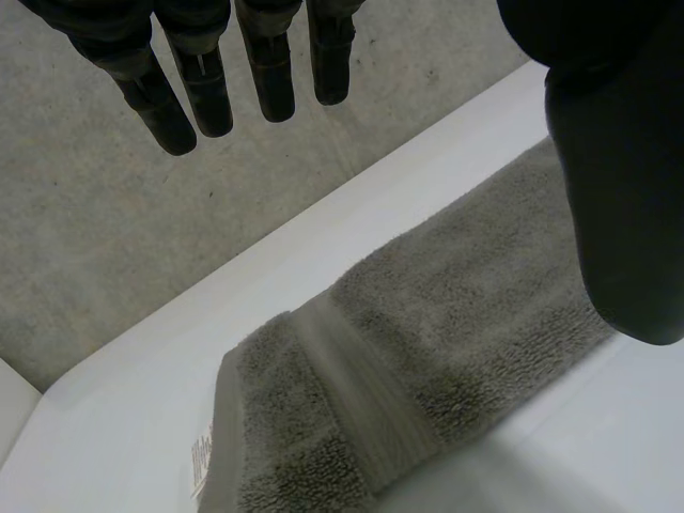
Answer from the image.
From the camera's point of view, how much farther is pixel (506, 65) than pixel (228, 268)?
approximately 13.5 cm
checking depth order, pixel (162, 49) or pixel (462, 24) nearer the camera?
pixel (162, 49)
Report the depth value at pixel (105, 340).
approximately 61.7 cm
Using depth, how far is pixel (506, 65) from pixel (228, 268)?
approximately 61.6 cm
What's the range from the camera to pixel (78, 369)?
approximately 58.9 cm
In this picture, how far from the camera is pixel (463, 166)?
approximately 51.6 cm
